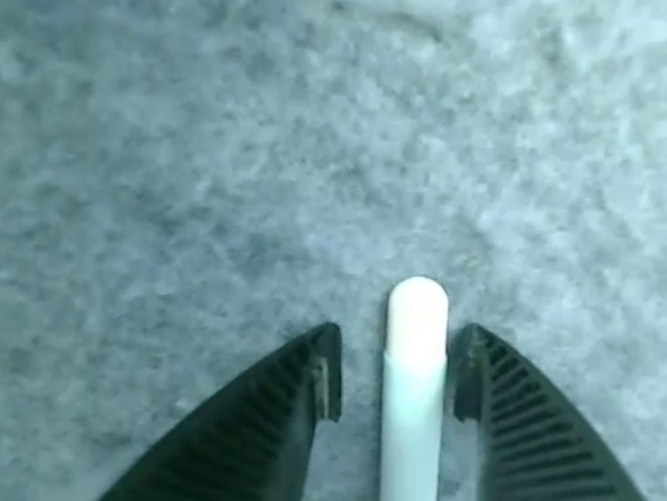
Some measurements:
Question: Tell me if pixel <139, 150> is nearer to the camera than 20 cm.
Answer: Yes

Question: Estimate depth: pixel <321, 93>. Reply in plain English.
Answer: I'd say 10.5 cm.

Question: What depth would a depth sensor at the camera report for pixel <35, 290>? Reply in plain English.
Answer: 12.4 cm, roughly.

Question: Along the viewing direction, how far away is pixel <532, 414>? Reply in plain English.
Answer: 9.5 cm, roughly.

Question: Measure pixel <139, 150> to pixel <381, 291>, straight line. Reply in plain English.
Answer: 5.2 cm or so.

